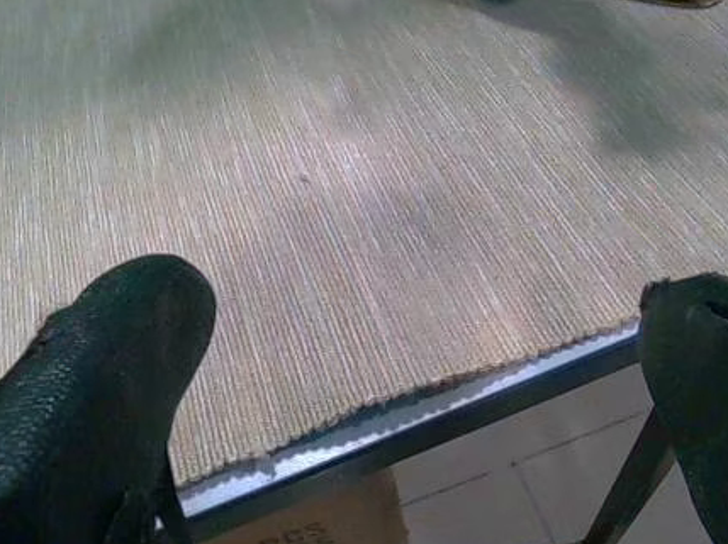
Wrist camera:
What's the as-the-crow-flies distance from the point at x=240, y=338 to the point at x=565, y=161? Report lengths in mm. 103 millimeters
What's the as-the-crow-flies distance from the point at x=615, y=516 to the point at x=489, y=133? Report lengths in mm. 615 millimeters
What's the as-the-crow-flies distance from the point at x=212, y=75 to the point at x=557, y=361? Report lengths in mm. 148 millimeters
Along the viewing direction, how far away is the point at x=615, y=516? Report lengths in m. 0.705 meters
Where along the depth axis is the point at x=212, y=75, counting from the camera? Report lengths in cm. 23.3 centimeters
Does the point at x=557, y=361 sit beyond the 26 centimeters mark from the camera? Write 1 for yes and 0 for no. 0
